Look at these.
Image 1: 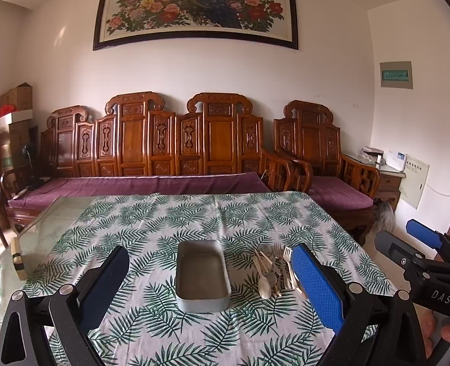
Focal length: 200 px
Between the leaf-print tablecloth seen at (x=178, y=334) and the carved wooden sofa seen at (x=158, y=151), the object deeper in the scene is the carved wooden sofa.
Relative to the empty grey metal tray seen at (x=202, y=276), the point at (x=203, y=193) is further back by 0.7 m.
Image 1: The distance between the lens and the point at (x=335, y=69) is 1.5 m.
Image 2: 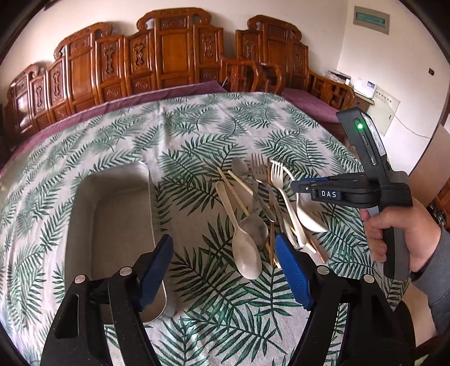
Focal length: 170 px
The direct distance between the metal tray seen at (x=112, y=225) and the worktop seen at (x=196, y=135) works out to 0.3 m.
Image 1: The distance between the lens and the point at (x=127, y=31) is 1.2 m.
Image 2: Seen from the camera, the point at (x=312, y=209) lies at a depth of 0.3 m.
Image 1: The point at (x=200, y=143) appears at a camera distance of 1.5 m.
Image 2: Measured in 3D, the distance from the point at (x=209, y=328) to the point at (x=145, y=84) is 1.3 m.
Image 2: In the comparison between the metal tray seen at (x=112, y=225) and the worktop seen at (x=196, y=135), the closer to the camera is the metal tray.
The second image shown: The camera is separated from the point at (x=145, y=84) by 0.9 m.
